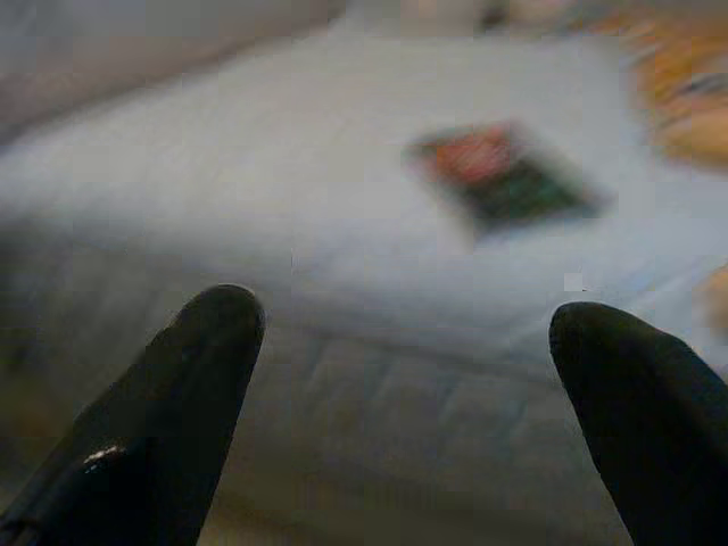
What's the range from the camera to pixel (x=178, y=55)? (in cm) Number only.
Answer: 86.1
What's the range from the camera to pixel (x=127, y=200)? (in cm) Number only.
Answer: 51.2
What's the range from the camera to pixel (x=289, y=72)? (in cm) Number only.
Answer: 86.5
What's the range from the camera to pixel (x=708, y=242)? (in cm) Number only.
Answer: 42.1
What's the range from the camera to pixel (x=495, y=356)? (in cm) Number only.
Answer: 41.8
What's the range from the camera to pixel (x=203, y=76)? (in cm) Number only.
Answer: 84.2
